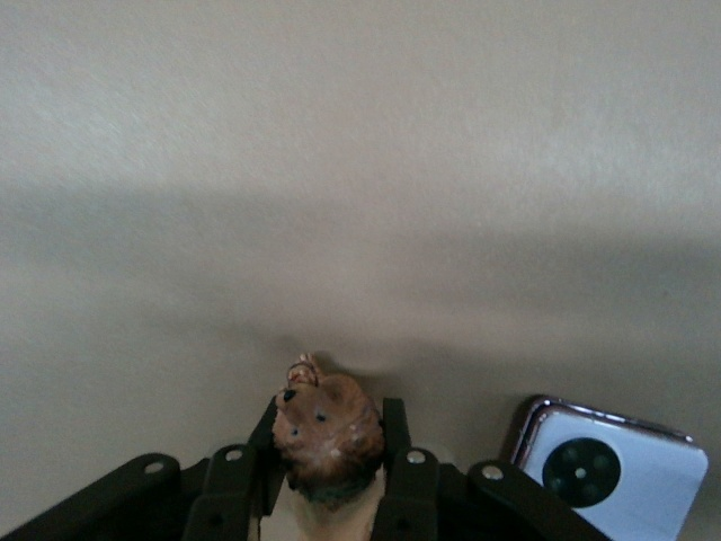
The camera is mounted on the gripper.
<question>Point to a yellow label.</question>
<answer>I can't tell, because I don't see any yellow label.</answer>
<question>the depth at the lion statue? Reply in plain English.</question>
<answer>12.0 cm or so.</answer>
<question>how far is it the spot at (x=260, y=227) to the spot at (x=357, y=313)
Reply in plain English.</question>
<answer>I get 5.3 cm.</answer>
